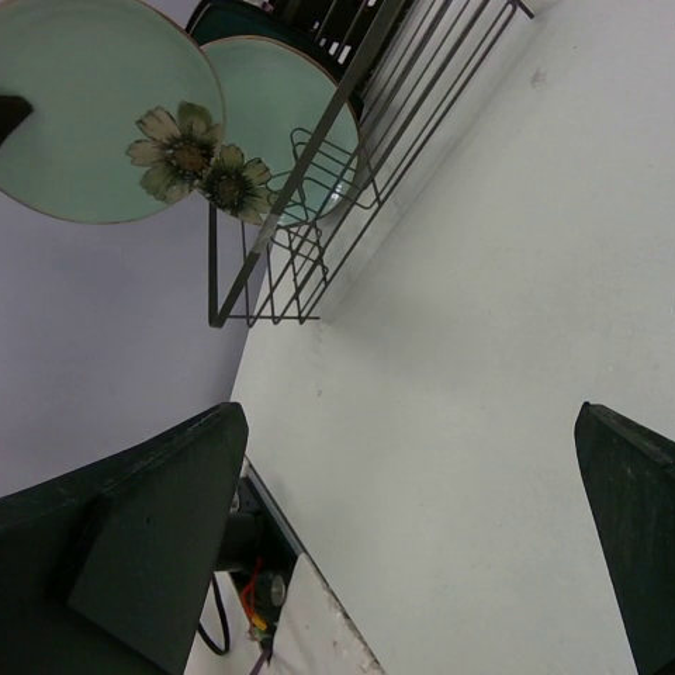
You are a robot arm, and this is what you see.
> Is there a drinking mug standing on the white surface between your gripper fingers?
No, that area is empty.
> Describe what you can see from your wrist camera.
Two pale green plates with flower decorations are near the top left, by a dark wire rack on a white surface. Dark gripper fingers show at the lower left and right edges. Past the edge of the white surface, at the lower left, there is some dark equipment with coloured wires.
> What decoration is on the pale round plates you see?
They have flowers with light petals and dark centres.
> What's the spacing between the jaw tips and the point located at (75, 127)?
0.441 meters
